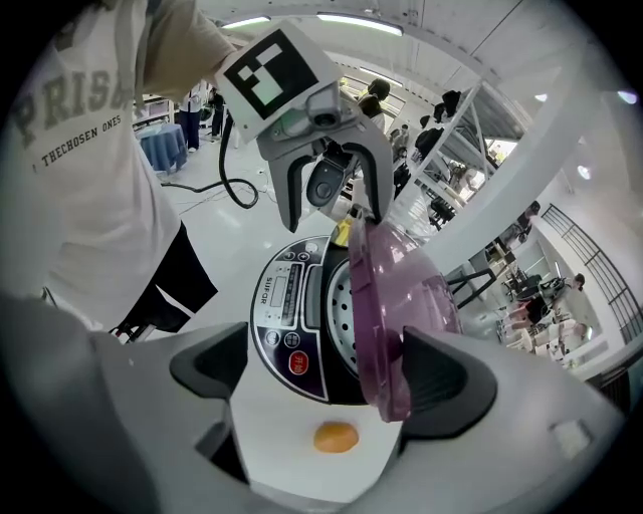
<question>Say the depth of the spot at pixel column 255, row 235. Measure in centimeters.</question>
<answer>137.3 cm</answer>
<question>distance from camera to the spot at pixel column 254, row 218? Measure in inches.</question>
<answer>58.2 in</answer>
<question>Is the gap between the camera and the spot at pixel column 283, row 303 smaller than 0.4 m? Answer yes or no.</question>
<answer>Yes</answer>
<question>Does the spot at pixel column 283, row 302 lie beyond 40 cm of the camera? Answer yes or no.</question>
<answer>No</answer>
